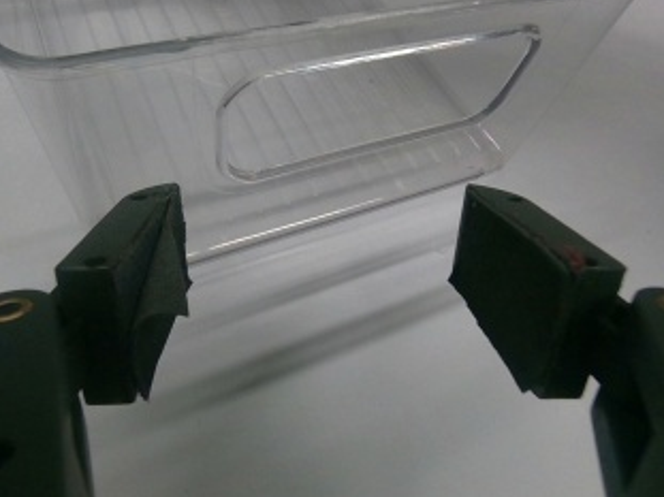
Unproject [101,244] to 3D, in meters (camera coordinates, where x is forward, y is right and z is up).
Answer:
(0.075, -0.039, 0.001)

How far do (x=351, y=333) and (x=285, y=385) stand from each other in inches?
1.02

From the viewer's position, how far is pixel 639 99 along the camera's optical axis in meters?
0.234

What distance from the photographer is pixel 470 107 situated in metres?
0.205

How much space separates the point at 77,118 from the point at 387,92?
0.481 ft

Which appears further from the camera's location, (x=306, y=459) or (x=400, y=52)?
(x=306, y=459)

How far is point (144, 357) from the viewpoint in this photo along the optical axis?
0.082m

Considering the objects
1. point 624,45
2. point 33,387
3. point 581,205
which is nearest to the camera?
point 33,387

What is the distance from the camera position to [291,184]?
165 mm

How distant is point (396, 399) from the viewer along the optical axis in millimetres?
138

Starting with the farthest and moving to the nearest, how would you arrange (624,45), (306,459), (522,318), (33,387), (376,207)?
(624,45) → (376,207) → (306,459) → (522,318) → (33,387)

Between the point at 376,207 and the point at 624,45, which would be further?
the point at 624,45

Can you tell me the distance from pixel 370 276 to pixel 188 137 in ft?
0.263

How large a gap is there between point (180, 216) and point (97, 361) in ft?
0.119

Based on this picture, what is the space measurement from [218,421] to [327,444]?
3.1cm

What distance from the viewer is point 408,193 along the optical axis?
0.175m

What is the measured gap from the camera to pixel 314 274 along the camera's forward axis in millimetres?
152

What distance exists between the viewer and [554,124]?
212mm

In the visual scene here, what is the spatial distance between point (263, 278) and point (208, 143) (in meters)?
0.057

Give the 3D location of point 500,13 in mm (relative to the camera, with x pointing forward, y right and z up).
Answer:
(107, 38, 53)

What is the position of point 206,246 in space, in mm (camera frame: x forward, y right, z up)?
(147, -41, 1)

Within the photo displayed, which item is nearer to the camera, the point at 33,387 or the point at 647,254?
the point at 33,387

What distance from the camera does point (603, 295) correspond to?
7.9cm
